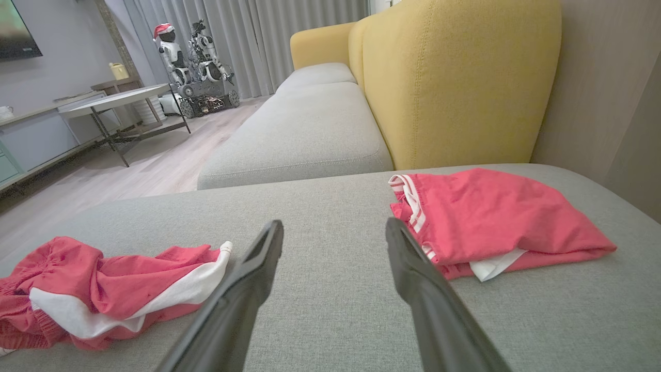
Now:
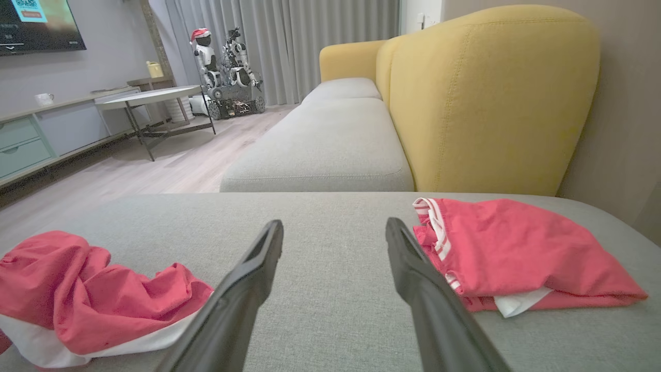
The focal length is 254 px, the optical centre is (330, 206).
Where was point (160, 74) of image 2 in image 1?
[125, 75]
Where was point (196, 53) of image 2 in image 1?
[161, 51]
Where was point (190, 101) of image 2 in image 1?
[160, 101]
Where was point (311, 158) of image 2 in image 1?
[288, 148]
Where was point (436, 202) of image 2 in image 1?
[410, 178]
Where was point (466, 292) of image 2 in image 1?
[441, 261]
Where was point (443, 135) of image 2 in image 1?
[415, 112]
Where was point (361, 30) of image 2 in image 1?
[331, 13]
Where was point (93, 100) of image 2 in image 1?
[56, 109]
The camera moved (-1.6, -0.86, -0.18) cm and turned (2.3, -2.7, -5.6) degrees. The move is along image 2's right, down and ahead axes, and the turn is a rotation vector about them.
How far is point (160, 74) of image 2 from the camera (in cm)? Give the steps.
Match in image 1: (125, 75)
Lens distortion: too large to triangulate
Depth by eye: about 279.2 cm
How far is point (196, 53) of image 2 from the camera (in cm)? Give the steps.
Match in image 1: (161, 51)
Lens distortion: small
With the camera's turn undone = (161, 51) rotated by (-2.3, 2.7, 5.6) degrees = (196, 54)
Parallax in y = 54 - 53 = 1 px, too small to triangulate
Depth by eye: about 325.5 cm
